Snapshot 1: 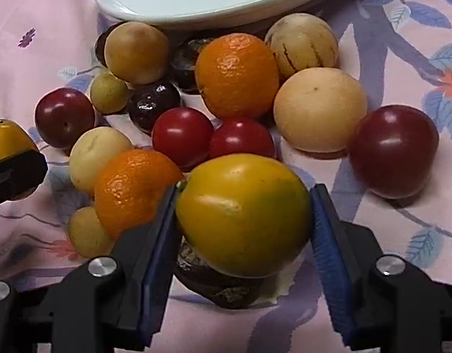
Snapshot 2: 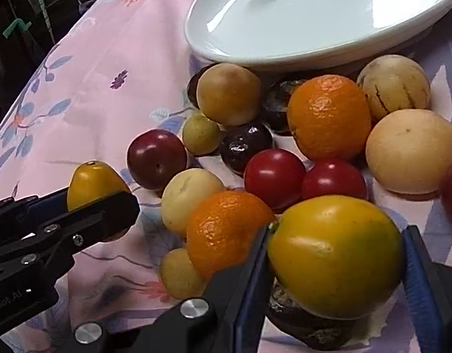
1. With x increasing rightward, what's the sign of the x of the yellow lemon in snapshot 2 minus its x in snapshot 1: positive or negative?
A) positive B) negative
A
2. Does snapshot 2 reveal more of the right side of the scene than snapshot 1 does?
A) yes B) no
B
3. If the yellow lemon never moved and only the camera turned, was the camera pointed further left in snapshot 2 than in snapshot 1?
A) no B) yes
B
